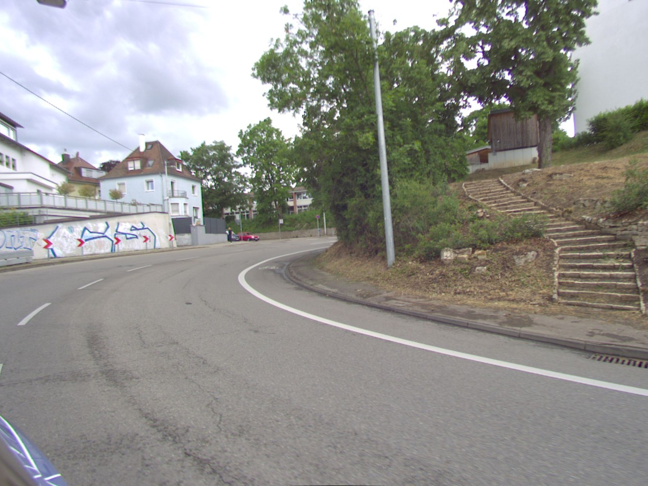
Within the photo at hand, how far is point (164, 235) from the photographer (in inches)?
1595

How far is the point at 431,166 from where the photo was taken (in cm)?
1930

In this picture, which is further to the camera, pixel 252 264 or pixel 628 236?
pixel 252 264

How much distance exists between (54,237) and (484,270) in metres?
29.1

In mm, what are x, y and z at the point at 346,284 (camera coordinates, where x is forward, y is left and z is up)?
(13508, -768, -1371)

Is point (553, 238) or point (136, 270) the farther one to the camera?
point (136, 270)

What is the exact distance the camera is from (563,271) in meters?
9.59

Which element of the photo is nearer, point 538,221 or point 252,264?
point 538,221

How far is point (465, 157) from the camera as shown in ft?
68.9

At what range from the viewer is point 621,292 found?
8254 millimetres

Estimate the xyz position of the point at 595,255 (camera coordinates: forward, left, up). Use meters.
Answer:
(9.78, -6.74, -0.30)

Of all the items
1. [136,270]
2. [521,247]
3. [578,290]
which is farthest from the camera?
[136,270]

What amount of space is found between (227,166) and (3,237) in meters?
53.6

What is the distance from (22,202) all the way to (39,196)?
3.64 feet

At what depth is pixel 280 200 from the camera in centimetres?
6434

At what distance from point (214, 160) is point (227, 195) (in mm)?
6457

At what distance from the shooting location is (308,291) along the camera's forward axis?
13.3 meters

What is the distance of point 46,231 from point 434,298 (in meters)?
28.0

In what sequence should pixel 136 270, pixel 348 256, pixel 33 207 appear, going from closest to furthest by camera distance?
1. pixel 348 256
2. pixel 136 270
3. pixel 33 207

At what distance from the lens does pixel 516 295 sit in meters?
9.16

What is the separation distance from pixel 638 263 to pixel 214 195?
70375 mm

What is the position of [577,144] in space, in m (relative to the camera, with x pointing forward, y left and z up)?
(24.65, -15.89, 5.97)

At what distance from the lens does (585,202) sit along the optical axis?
1243 cm
